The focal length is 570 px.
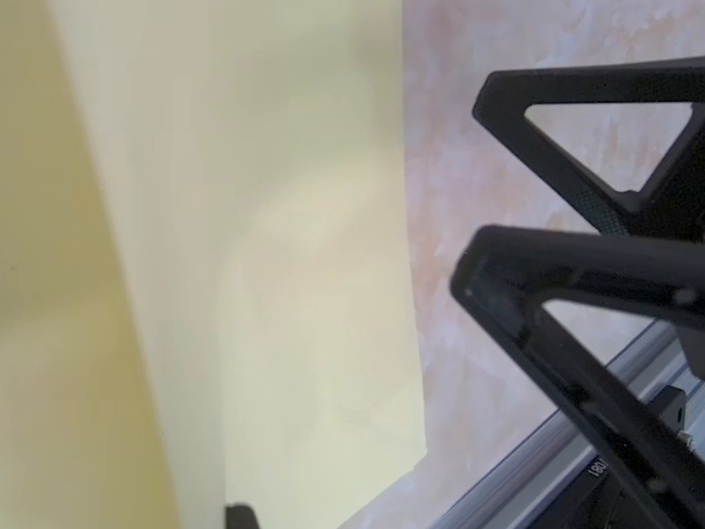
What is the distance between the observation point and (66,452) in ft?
0.468

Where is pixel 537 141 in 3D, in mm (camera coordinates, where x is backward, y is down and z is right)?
(-198, -38, 57)

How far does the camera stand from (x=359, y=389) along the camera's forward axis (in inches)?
8.67

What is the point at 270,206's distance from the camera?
17.3cm

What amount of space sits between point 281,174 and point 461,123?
9.3 centimetres

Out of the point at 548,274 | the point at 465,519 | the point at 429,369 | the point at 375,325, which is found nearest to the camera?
the point at 548,274

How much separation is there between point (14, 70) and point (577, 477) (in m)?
0.361

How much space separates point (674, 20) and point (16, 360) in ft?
1.227

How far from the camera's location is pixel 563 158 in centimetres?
20.1

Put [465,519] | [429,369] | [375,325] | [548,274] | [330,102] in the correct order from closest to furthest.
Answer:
[548,274] < [330,102] < [375,325] < [429,369] < [465,519]

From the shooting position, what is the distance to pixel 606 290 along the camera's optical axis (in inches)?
4.24

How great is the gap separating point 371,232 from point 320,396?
0.057 meters

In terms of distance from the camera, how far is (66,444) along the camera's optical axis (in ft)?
0.467

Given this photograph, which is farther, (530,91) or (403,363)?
(403,363)

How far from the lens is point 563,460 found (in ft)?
1.175

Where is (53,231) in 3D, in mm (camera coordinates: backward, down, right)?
(-128, -7, -74)

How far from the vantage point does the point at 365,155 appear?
20.1 cm

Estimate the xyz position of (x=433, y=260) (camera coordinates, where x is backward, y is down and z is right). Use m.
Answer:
(-0.240, -0.002, 0.029)

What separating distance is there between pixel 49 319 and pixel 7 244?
2.1cm

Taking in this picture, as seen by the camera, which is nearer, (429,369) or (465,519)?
(429,369)

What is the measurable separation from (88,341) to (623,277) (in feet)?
0.392

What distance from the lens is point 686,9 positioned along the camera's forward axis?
0.363 m
